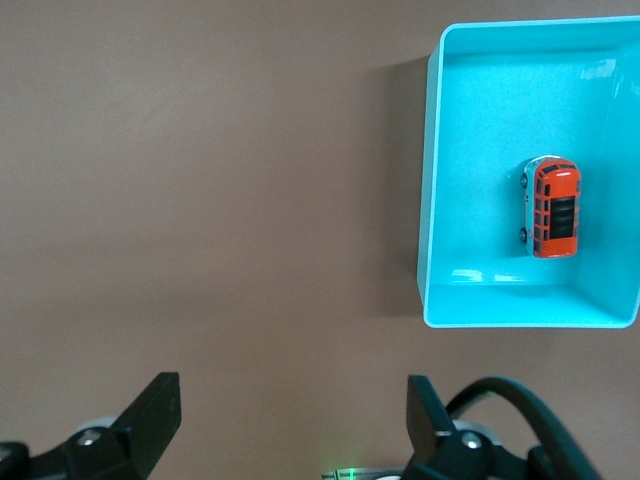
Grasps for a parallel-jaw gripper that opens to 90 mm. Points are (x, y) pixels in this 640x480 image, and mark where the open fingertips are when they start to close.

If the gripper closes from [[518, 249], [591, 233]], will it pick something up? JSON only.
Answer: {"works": false, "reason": "off_balance"}

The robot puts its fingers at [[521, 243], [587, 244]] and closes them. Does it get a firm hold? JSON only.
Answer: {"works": false, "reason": "off_balance"}

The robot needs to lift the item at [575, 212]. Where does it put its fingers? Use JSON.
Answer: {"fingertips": [[513, 209], [582, 206]]}

